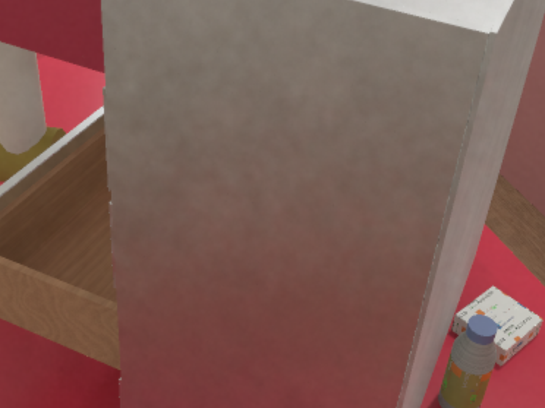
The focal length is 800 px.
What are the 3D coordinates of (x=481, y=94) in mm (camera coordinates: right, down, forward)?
(117, -62, 445)

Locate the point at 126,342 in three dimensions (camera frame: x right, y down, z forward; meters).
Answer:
(-0.128, 0.121, 0.712)

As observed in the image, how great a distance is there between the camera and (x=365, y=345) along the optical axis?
58.9 centimetres

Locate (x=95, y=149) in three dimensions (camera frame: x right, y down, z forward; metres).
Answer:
(-0.205, -0.063, 0.930)

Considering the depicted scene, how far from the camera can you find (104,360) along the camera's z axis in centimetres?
76.8

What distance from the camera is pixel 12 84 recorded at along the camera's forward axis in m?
0.906

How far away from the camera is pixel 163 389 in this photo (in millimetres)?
728

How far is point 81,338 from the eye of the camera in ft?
2.510

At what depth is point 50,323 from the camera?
773 millimetres

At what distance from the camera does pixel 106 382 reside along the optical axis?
89.7 cm

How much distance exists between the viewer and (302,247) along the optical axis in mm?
562

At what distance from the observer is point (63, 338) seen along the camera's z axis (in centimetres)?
77.8
